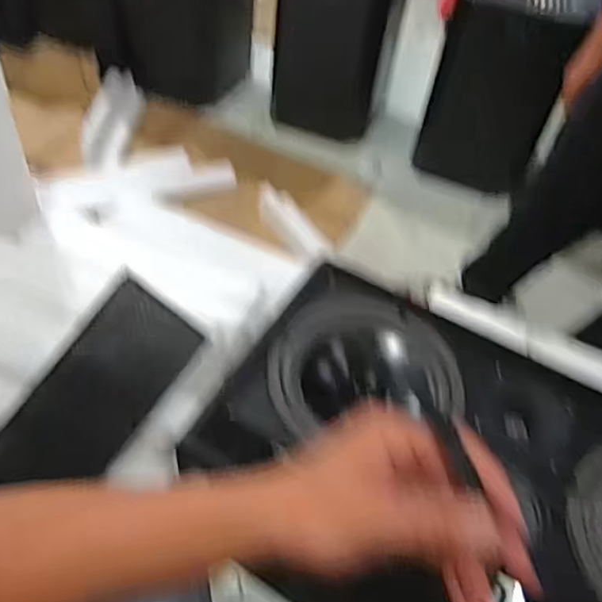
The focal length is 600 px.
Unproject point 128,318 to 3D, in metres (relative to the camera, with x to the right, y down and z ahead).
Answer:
(-0.344, 0.028, 1.160)

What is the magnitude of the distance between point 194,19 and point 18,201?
2.975ft

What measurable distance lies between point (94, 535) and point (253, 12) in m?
2.030

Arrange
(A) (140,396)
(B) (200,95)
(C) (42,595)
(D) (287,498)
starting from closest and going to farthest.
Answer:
(D) (287,498) → (C) (42,595) → (A) (140,396) → (B) (200,95)

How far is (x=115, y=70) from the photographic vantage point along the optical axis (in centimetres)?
200.9

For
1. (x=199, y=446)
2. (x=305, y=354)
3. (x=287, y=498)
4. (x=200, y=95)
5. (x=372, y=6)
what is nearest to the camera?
(x=287, y=498)

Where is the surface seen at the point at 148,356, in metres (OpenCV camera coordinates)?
(-0.301, 0.101, 1.150)

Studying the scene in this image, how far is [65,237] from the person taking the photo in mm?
1429

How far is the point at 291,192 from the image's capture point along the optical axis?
6.093 feet

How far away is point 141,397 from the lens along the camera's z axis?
114.4 centimetres

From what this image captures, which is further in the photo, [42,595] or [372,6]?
[372,6]

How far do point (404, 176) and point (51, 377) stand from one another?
1.315 meters

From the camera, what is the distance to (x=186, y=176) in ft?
5.894

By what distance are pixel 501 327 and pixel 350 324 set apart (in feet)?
1.226

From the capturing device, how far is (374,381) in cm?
66.4

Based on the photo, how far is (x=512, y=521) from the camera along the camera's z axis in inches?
12.01

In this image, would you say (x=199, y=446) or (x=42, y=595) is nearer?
(x=42, y=595)

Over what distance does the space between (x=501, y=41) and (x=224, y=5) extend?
0.898 m

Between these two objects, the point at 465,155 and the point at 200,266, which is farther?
the point at 465,155

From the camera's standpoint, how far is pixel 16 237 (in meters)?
1.386

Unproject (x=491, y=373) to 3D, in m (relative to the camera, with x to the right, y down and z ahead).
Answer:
(0.205, 0.075, 0.671)

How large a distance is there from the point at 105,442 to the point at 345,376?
2.153 feet

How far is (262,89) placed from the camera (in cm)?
209.1
